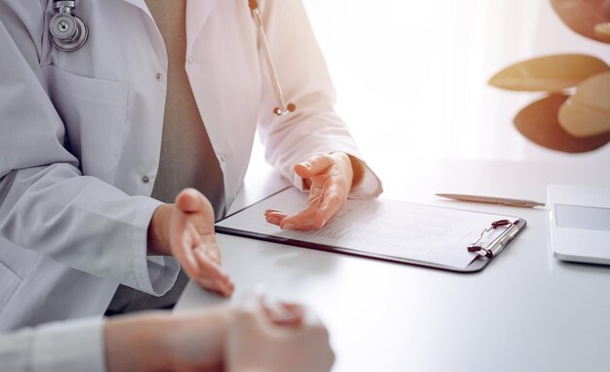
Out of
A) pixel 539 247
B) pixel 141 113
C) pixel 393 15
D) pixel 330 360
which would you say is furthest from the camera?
pixel 393 15

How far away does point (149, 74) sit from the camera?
103cm

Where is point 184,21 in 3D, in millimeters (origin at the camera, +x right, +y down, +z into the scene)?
(-211, -288, 1115)

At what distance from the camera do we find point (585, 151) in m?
0.83

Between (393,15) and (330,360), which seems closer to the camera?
(330,360)

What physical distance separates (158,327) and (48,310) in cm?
55

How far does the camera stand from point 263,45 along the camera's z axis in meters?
1.16

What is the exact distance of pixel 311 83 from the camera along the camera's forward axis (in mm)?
1227

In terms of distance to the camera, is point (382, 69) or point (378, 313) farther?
point (382, 69)

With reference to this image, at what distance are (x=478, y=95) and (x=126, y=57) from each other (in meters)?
1.38

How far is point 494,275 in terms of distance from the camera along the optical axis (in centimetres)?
76

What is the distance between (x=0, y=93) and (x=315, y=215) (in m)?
0.47

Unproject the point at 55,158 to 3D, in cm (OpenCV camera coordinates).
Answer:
(-36, -4, 91)

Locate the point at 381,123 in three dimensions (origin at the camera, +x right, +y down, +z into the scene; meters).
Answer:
(0.26, -0.21, 2.18)

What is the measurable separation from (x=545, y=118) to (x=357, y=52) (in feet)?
4.19

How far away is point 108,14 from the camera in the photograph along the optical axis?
100 cm

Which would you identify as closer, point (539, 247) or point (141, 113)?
point (539, 247)

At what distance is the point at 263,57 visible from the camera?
4.04 ft

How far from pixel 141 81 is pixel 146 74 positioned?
0.02m

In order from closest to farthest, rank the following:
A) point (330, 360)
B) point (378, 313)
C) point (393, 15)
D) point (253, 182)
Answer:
point (330, 360) → point (378, 313) → point (253, 182) → point (393, 15)

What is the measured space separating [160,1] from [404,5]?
3.64 feet

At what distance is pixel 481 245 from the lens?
0.82m

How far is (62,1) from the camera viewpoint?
94 cm
